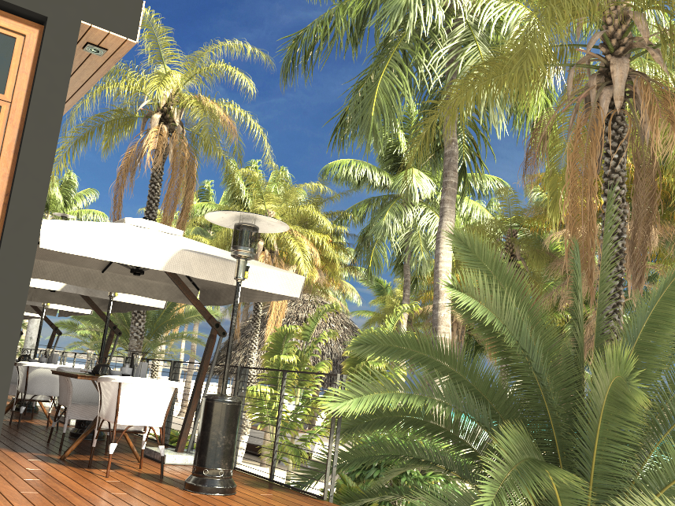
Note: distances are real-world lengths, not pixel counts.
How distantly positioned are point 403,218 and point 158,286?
71.6 ft

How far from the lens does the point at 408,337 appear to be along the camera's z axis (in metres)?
7.05

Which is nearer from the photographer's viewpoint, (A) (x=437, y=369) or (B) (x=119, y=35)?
(B) (x=119, y=35)

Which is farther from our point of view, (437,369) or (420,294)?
(420,294)

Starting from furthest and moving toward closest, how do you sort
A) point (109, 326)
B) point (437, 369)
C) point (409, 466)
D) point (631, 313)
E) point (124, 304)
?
point (124, 304)
point (109, 326)
point (409, 466)
point (631, 313)
point (437, 369)

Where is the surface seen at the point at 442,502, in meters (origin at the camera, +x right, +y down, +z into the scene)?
(0.78, 1.86, 5.19)

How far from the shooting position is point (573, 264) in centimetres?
733

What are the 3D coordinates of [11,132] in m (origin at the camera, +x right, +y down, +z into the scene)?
(-1.97, -0.73, 4.23)

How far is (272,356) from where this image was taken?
49.9ft

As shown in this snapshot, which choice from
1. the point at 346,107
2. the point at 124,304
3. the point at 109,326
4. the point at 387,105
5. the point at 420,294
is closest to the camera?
the point at 109,326

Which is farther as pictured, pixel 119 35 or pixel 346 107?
pixel 346 107

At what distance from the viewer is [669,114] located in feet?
26.9

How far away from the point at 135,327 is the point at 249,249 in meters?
15.3

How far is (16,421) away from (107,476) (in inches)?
173

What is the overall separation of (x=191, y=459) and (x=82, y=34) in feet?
13.2

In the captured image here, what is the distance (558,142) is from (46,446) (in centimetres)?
898

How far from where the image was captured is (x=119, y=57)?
4.92m

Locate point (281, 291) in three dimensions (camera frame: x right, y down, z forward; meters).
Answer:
(-0.51, 0.35, 6.40)

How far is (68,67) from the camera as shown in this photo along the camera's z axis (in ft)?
14.4

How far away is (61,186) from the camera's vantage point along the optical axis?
4942cm

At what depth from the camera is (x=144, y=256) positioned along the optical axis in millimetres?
5685

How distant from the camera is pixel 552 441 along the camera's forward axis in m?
6.41

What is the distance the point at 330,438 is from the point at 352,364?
8.13 m
